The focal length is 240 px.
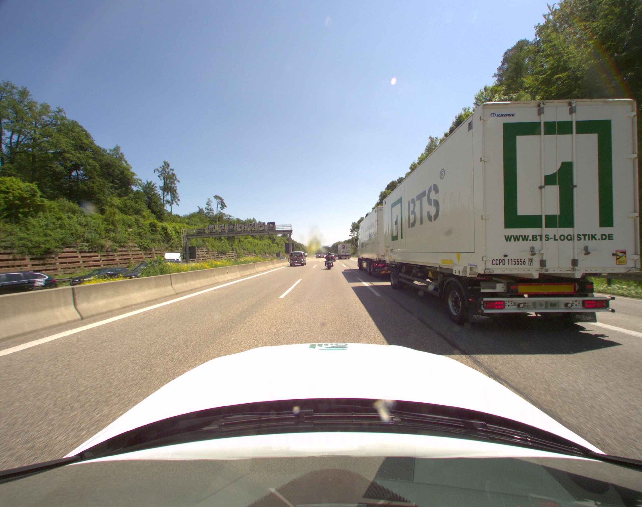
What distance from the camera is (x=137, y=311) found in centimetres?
668

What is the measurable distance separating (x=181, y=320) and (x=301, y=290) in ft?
15.9

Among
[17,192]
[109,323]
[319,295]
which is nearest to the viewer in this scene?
[109,323]

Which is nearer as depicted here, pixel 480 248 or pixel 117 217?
pixel 480 248

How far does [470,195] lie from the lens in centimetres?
440

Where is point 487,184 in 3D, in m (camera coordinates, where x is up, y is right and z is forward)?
(1.10, 2.65, 3.94)

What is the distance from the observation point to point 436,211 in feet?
19.2

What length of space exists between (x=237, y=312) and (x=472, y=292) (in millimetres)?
5446

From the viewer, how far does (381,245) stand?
487 inches

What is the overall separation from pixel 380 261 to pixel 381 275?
143 centimetres

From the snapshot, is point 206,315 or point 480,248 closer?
point 480,248

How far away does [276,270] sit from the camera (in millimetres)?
22810

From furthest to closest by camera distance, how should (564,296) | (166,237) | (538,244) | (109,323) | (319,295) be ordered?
(166,237) → (319,295) → (109,323) → (564,296) → (538,244)

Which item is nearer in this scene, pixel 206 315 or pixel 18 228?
pixel 206 315

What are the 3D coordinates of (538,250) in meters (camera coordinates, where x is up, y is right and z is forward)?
(0.03, 3.11, 3.51)

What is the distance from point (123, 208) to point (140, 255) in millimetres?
35201

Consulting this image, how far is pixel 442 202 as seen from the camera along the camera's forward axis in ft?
17.8

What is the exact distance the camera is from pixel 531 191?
3.51 m

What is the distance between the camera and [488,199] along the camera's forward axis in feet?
12.8

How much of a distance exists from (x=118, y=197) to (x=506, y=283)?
3663 inches

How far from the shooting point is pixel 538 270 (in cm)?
354

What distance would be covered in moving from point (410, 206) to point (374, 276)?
8.45m

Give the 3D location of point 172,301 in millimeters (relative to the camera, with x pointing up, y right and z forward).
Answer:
(-1633, -5158, 8072)
